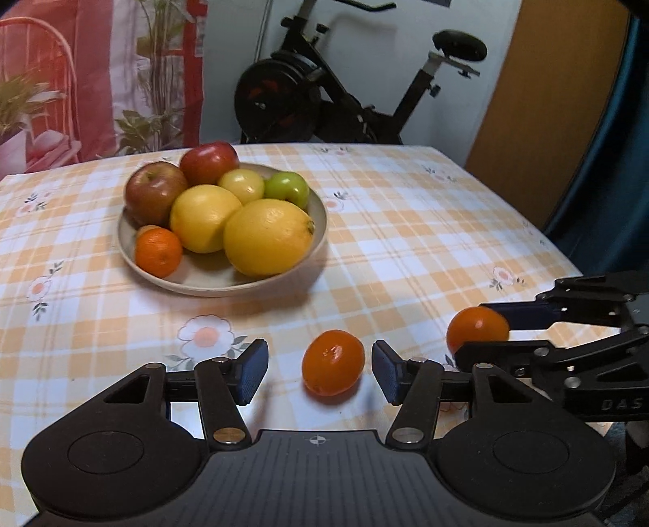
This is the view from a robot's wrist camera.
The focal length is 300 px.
Point (394, 197) sits 382 millimeters from the camera.
The depth at point (359, 336) is 221 millimeters.
A string stretched from point (426, 343) to point (184, 355) would measure 179 millimeters.
Point (426, 343) is at a depth of 225 millimeters.
The estimated distance from point (192, 384) to point (134, 127) is 843 millimeters.
Measured in 3D, the distance from point (394, 197) to point (504, 332) is 268 millimeters.
